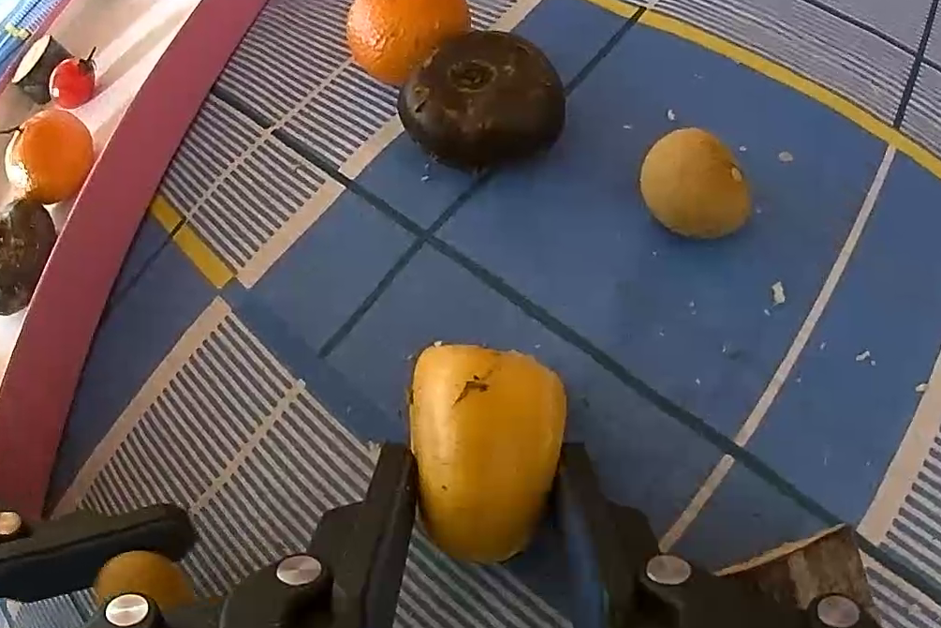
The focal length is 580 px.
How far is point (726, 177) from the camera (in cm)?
12.5
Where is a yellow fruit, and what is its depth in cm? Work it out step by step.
Location: (488, 450)
Edge pixels: (409, 446), (558, 464)
Apparent size = √((558 - 409)² + (464 - 446)²) = 150 px
True size ≈ 2.9 cm
Distance = focal length × true size / apparent size = 580 × 2.9 / 150 = 11.2 cm
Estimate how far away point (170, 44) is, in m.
0.174
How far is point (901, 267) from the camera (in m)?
0.123
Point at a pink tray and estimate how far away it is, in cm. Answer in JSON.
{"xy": [118, 252], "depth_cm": 17.1}
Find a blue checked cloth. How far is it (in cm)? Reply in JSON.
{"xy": [914, 234], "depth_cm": 12.6}
